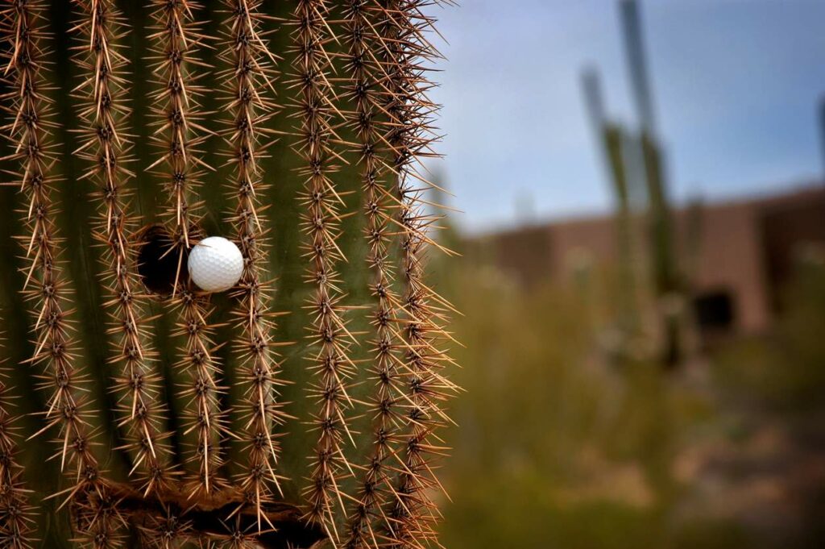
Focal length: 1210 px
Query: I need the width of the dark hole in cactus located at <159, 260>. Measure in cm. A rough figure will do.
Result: about 4 centimetres
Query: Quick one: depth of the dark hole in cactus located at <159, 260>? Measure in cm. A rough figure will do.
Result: about 96 centimetres
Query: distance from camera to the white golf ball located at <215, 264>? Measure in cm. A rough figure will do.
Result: about 91 centimetres
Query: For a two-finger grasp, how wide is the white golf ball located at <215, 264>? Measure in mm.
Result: about 42 millimetres
